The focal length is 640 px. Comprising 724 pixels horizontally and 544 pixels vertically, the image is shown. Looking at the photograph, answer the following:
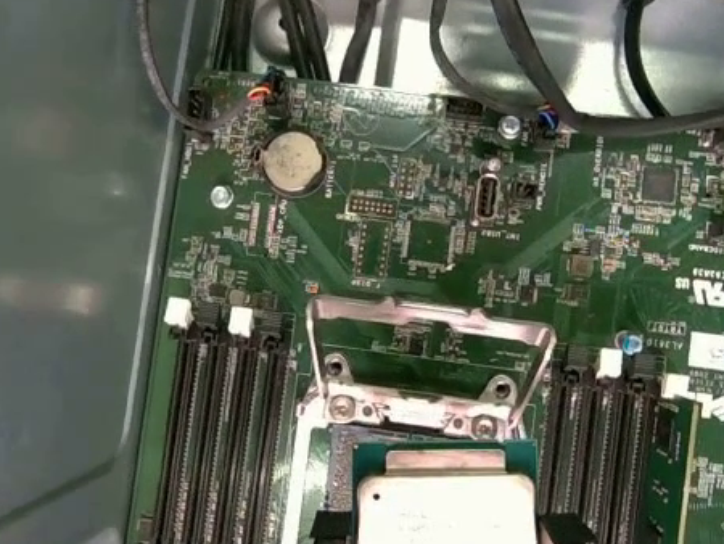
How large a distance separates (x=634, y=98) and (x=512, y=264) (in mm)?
78

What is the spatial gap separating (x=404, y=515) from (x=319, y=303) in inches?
3.30

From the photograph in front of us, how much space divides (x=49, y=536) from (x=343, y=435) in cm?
8.7

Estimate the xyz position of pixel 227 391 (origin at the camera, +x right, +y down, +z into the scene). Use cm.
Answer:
(-4.5, 4.0, 21.5)

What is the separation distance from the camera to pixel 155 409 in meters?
0.218

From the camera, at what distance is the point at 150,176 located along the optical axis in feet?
0.683

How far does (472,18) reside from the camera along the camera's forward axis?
0.230 m

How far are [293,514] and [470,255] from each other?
0.104 m

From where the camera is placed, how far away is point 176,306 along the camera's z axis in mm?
203

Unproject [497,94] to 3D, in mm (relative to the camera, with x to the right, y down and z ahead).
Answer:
(49, -64, 227)

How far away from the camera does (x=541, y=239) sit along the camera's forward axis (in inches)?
8.29

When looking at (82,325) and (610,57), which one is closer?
(82,325)

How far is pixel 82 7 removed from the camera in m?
0.159

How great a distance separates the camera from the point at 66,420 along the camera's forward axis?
0.581 feet

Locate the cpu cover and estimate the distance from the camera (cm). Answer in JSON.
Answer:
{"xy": [367, 311], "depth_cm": 20.7}

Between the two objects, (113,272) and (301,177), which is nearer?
(113,272)

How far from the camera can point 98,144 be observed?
17.5 centimetres
